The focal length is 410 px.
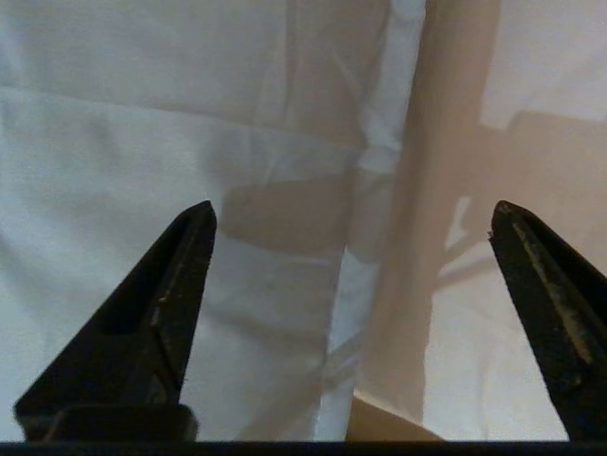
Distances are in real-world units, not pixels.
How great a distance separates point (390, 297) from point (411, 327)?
2.0 centimetres

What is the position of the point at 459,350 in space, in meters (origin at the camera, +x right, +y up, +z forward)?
(0.081, -0.063, 0.206)

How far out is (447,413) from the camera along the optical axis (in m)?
0.21

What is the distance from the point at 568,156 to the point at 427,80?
0.08 m

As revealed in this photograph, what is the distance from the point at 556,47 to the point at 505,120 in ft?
0.13

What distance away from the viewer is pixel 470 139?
202 mm

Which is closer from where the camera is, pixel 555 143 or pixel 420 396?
pixel 555 143

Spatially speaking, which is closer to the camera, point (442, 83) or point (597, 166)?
point (597, 166)

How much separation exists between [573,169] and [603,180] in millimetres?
13

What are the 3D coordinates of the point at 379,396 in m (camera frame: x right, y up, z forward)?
(0.045, -0.099, 0.237)

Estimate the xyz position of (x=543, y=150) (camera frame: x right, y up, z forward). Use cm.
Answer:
(11.2, 3.6, 18.4)

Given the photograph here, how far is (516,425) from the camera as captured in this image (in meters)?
0.20

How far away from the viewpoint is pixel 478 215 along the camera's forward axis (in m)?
0.20

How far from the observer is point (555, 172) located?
0.18 meters

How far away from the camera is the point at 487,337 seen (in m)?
0.20

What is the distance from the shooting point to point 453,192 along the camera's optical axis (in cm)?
20.5

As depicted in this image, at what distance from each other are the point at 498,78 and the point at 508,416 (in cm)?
16.8

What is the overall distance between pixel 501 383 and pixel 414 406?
0.05m

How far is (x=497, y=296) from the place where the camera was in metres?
0.19

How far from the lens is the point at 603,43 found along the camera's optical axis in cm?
17.4
